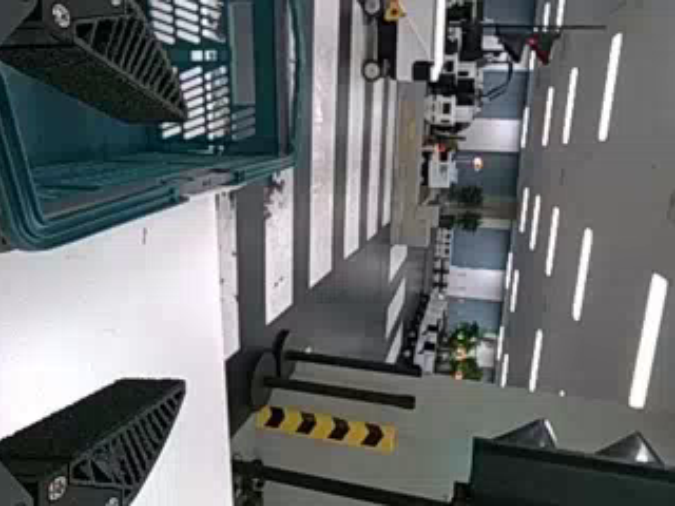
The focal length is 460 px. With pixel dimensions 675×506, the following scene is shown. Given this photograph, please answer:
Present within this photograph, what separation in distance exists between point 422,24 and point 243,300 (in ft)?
9.859

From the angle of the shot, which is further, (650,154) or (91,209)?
(650,154)

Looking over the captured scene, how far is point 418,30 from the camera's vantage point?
395.9 centimetres

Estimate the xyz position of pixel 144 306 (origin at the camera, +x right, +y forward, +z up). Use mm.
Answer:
(-201, 485, -56)

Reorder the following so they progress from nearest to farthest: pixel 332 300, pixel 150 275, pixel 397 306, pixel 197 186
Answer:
pixel 197 186
pixel 150 275
pixel 332 300
pixel 397 306

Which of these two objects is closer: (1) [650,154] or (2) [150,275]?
(2) [150,275]

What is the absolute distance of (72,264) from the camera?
39.6cm

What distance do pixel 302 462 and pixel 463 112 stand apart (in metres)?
8.321

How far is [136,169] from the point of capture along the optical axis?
0.334 m

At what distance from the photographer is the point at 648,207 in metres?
3.984

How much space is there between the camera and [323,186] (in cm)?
343.6

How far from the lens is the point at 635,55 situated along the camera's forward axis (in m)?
4.686

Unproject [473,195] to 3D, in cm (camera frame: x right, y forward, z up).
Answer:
(388.0, 1285.4, 165.3)

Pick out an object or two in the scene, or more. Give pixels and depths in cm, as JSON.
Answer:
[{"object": "teal-looking basket", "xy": [121, 216], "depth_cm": 21.9}]

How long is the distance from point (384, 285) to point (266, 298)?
413.1 cm

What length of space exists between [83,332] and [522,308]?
11.030 metres

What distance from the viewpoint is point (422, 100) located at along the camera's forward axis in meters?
7.639

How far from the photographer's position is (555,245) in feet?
25.423
